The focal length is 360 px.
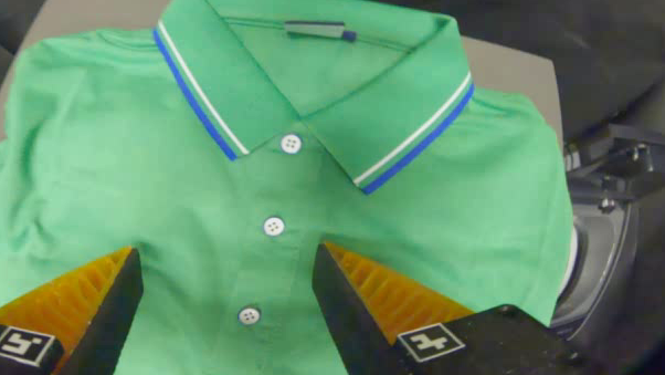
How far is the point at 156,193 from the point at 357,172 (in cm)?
8.7

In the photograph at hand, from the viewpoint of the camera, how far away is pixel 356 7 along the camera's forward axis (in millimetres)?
156

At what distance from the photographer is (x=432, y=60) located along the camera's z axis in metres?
0.152

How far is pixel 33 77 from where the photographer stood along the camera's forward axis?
136 mm

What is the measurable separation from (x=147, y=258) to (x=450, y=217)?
0.442 ft

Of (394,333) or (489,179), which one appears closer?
(394,333)

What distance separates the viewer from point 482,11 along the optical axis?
0.668 m

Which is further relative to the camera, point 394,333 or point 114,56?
point 114,56

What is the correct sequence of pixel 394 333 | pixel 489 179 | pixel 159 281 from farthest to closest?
pixel 489 179 > pixel 159 281 > pixel 394 333

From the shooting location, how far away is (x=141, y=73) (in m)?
0.151

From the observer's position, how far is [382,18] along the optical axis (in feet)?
0.516

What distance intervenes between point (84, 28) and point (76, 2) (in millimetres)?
29

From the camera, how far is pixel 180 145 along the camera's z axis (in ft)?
0.484

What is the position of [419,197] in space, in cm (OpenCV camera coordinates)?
(3.9, 0.6, 15.7)

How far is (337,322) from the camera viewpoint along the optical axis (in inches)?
4.76

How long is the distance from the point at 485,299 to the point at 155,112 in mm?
192

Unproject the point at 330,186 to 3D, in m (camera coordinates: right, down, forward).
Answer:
(-0.001, 0.000, 0.152)
